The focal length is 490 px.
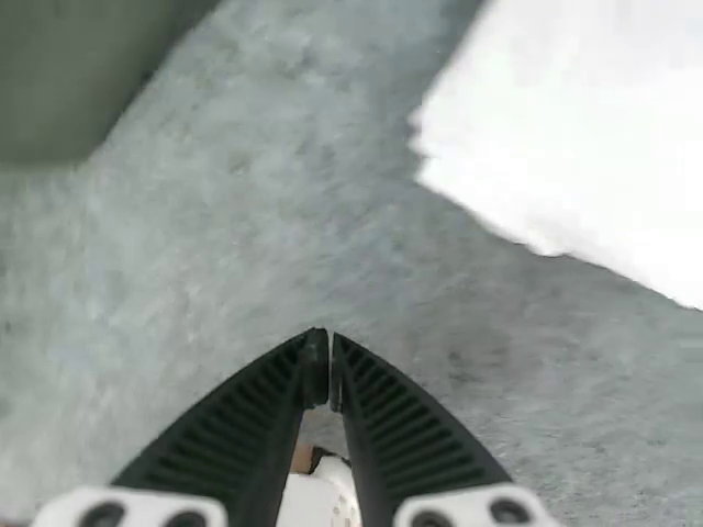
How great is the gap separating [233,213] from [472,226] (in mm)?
103

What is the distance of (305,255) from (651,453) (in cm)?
21.6

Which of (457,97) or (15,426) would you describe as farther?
(15,426)

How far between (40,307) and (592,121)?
252mm

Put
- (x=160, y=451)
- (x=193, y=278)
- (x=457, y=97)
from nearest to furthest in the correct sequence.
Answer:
(x=160, y=451) < (x=457, y=97) < (x=193, y=278)

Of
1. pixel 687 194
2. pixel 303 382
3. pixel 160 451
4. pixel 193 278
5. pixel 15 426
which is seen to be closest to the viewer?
pixel 160 451

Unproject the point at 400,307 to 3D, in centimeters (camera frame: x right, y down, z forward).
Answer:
(1.8, 2.1, 23.1)

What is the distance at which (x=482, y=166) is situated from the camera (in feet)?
0.564

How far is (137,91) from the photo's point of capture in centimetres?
19.1

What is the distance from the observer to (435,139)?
0.172 meters

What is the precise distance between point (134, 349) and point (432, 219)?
0.158 meters

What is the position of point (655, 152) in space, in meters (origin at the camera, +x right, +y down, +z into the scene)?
(0.108, -0.041, 0.183)

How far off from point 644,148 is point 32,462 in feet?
1.126

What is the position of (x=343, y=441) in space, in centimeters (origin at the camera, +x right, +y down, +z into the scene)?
(-1.0, 9.5, 26.5)

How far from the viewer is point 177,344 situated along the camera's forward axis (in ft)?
0.796

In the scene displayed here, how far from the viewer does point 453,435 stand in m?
0.094

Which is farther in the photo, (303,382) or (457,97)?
(457,97)

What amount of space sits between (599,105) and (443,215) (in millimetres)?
70

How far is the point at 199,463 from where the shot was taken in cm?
8.4

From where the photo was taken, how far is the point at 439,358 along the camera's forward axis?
0.243 meters

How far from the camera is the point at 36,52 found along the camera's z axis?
0.607ft

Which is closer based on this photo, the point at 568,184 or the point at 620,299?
the point at 568,184

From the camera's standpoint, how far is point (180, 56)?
0.607 feet
